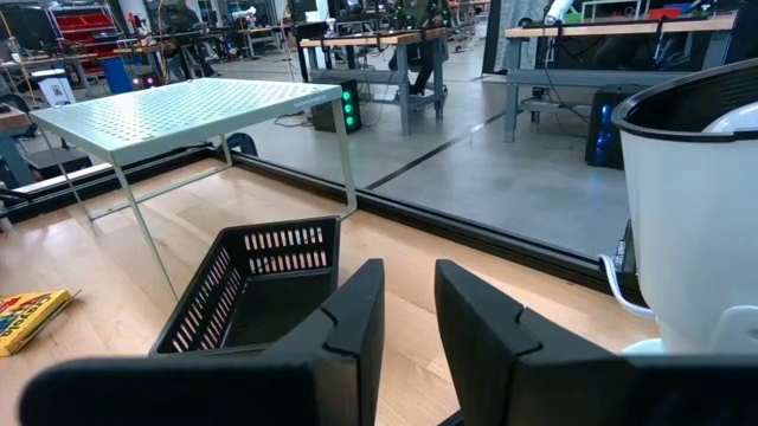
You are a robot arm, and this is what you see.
> up or down in the cam view to aim at the black basket located at column 264, row 279
a: down
b: up
a
> With 10cm more along my pointing direction, would I still be short of the black basket located at column 264, row 279?
a: No
b: Yes
b
> Is the black basket located at column 264, row 279 right of the gripper or left of it?
a: left
b: right
a
